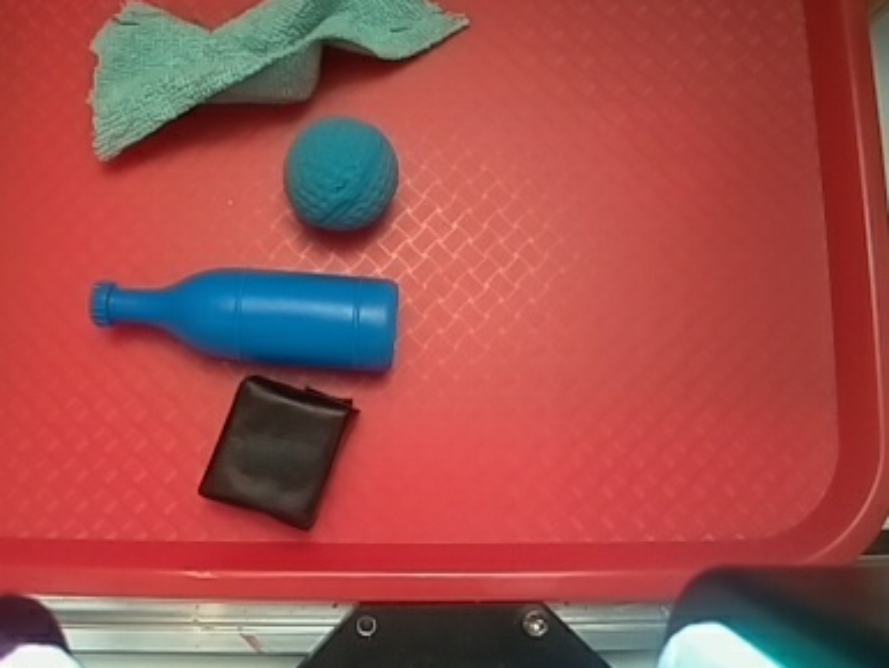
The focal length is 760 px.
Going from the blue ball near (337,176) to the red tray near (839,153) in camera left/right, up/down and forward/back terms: 19.5 cm right, 1.8 cm up and 2.5 cm forward.
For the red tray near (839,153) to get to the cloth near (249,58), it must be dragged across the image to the left.
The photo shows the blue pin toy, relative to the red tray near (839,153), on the left.
